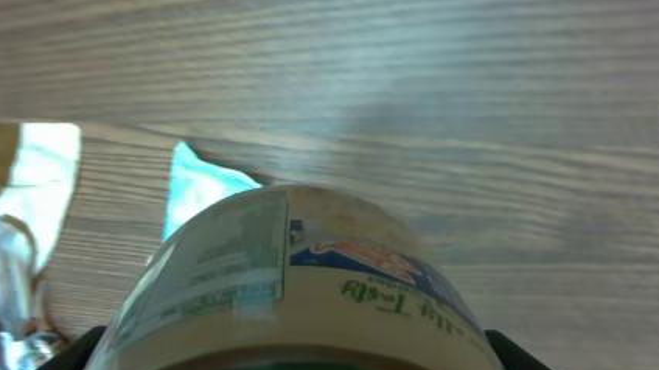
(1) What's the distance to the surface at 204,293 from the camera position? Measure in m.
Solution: 0.074
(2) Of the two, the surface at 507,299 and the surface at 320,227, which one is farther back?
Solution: surface at 507,299
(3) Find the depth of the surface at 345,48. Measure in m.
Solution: 0.347
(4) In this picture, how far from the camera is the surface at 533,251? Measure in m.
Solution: 0.357
